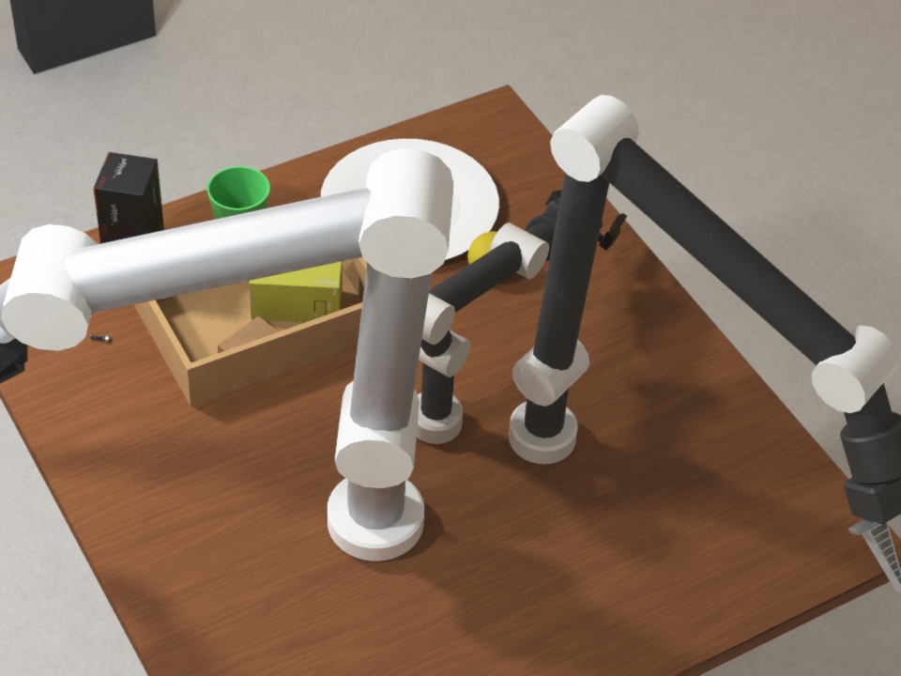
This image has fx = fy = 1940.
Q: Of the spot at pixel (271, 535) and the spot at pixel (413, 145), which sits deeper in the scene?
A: The spot at pixel (413, 145).
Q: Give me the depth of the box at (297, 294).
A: 266 cm.
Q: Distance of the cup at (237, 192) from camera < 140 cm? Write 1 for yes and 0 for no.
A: 0
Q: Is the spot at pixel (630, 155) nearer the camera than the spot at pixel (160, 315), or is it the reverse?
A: The spot at pixel (630, 155).
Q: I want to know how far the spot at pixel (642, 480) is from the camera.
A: 255 cm.
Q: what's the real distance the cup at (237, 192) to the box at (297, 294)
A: 23 cm.
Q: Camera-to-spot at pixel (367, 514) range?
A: 241 cm.
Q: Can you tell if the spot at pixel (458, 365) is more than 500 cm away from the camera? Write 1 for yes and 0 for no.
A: 0
